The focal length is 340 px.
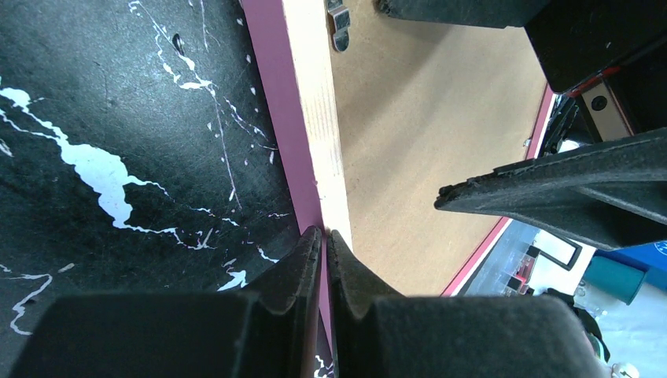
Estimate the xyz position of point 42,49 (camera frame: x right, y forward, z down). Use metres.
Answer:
(-0.063, 0.074, -0.032)

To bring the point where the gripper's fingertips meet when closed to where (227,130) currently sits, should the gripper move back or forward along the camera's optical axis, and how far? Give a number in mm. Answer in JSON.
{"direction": "back", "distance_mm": 34}

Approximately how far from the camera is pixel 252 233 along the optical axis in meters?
0.14

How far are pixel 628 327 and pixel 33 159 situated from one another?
3.02m

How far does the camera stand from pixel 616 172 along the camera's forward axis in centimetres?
8.5

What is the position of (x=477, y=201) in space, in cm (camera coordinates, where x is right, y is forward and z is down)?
(4.5, 10.1, 0.3)

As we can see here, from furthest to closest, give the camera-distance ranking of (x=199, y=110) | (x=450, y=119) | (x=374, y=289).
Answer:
(x=450, y=119) > (x=199, y=110) > (x=374, y=289)

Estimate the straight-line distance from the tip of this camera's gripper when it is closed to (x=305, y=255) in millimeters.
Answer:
42

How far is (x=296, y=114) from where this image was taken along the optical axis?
11.4 cm

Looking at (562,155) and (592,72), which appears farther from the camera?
(592,72)

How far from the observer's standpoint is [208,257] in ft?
0.43

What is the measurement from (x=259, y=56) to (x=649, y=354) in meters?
3.04

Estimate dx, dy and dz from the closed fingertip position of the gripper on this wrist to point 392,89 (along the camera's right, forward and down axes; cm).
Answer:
(3.4, 1.2, -6.7)

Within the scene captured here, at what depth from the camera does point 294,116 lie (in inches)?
4.52

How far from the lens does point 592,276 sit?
2197 mm

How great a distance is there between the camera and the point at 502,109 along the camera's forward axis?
281 mm

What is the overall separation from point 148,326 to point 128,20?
0.271 ft

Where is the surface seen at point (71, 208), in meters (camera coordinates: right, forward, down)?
(-0.069, 0.090, 0.004)

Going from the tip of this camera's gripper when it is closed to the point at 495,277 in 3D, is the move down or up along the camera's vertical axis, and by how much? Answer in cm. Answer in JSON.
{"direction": "down", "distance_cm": 14.6}

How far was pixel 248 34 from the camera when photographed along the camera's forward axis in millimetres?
107

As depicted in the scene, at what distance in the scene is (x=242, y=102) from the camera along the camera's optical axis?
0.12 m

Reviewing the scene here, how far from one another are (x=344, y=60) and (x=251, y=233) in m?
0.08

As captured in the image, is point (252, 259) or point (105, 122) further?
point (252, 259)

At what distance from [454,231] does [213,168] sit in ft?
0.83

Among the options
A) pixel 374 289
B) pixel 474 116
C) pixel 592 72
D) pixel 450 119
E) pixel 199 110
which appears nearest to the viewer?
pixel 374 289

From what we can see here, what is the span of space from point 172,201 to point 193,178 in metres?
0.01

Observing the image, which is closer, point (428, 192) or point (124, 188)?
point (124, 188)
